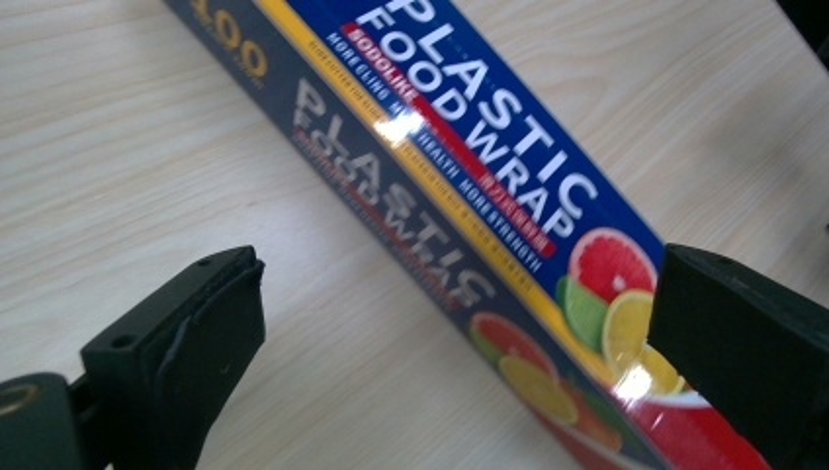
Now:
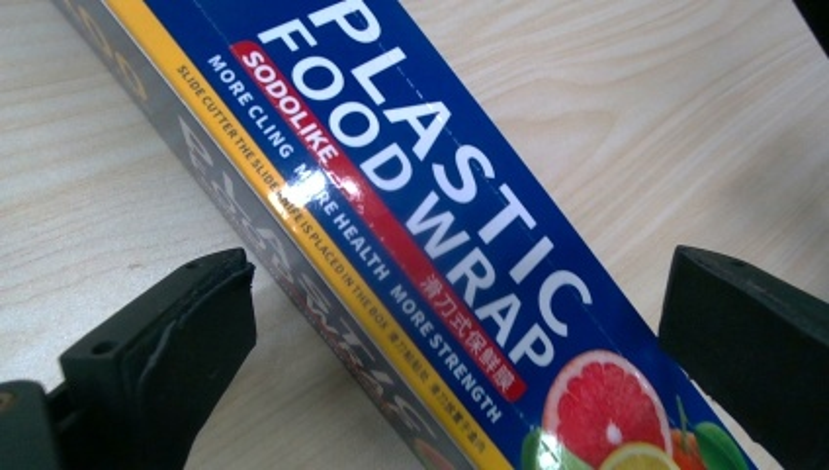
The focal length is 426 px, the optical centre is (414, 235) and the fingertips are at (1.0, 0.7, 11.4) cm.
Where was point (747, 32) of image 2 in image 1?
[716, 7]
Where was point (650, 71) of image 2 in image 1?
[632, 43]
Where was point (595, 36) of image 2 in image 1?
[584, 17]
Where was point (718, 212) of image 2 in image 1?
[699, 157]
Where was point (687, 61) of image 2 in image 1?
[664, 34]
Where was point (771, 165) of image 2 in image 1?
[743, 117]
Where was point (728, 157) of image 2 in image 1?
[705, 112]
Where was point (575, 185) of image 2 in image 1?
[580, 135]
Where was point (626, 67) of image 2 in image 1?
[612, 41]
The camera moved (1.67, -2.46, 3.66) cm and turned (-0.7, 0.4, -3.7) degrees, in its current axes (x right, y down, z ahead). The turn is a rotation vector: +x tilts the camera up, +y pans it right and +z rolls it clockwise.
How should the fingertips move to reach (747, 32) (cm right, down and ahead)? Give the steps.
Same point in image 1: (716, 7)
Lens distortion: small
Corrected for the turn = (716, 7) rotated by (0.7, -0.4, 3.7) degrees = (728, 21)
Parallax in x = 728 - 747 = -19 px
Pixels from centre = 728 - 414 = 314 px
Depth = (focal length × move right - pixels from centre × move ahead) / parallax = (426 × 1.67 - 314 × 3.66) / (-19) = (711.42 - 1149.24) / (-19) = -437.82 / (-19) = 23.0 cm
Right of the camera ≈ 18.2 cm
Down from the camera ≈ -11.1 cm
Offset = (right, down, depth) - fingertips = (18.2, -11.1, 23.0) - (1.0, 0.7, 11.4) = (17.2, -11.8, 11.6) cm
Between the fingers? no
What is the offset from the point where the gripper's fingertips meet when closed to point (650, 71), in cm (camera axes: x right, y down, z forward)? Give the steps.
Same point in image 1: (632, 43)
Lens distortion: small
Corrected for the turn = (632, 43) rotated by (0.7, -0.4, 3.7) degrees = (642, 52)
Parallax in y = 52 - 71 = -19 px
Pixels from centre = 52 - 235 = -183 px
Depth = (focal length × move down - pixels from centre × move ahead) / parallax = (426 × (-2.46) - (-183) × 3.66) / (-19) = (-1047.96 - (-669.78)) / (-19) = -378.18 / (-19) = 19.9 cm
Right of the camera ≈ 11.1 cm
Down from the camera ≈ -7.8 cm
Offset = (right, down, depth) - fingertips = (11.1, -7.8, 19.9) - (1.0, 0.7, 11.4) = (10.1, -8.5, 8.5) cm
Between the fingers? no
